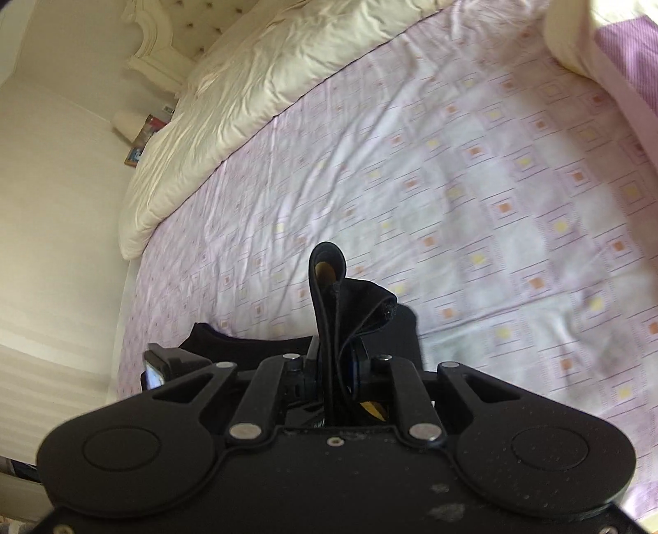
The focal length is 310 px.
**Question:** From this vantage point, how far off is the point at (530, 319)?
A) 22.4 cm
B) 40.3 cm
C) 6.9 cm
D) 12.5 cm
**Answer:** A

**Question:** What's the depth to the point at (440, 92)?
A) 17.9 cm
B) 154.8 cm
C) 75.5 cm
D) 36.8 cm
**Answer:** D

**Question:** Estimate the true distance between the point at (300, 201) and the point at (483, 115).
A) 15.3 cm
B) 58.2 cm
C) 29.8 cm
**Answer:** C

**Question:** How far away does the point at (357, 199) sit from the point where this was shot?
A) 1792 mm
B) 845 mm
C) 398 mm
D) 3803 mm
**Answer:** C

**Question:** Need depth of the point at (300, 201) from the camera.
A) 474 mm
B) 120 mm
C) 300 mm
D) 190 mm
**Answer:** A

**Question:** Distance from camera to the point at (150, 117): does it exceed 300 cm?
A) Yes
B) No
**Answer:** B

